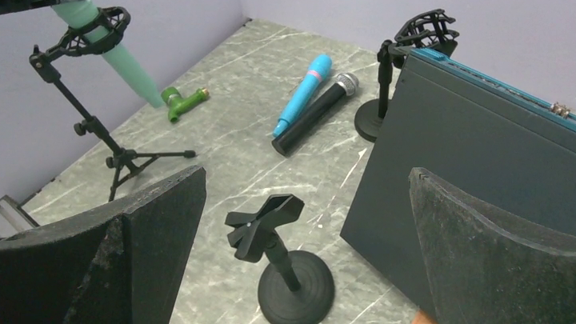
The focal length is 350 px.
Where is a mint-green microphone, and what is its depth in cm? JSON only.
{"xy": [78, 12], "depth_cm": 43.9}
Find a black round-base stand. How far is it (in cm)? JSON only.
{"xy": [299, 307], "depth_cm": 47.3}
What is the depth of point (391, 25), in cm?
77.3
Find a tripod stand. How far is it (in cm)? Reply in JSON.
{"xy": [74, 47], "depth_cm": 45.7}
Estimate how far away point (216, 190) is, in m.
0.628
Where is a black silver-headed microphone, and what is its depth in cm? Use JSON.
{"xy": [342, 90], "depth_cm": 71.4}
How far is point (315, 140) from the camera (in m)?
0.680
